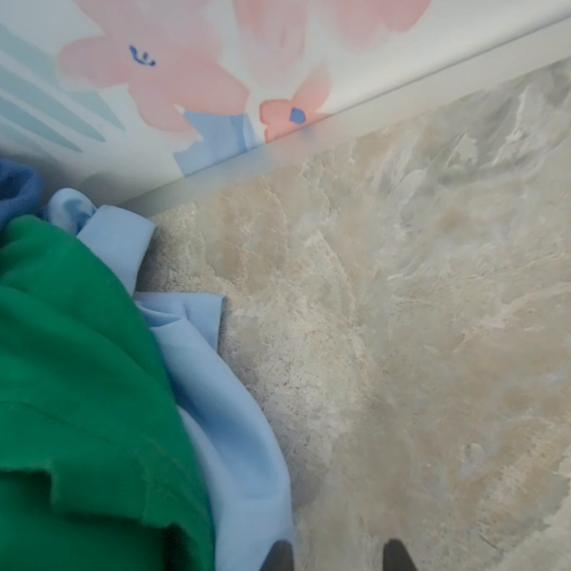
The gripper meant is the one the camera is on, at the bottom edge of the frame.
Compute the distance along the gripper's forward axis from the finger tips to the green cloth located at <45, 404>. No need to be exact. 3 cm.
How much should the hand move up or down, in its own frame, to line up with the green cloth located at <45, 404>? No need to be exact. 2 cm up.
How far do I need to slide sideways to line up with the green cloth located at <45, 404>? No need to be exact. 8 cm left.
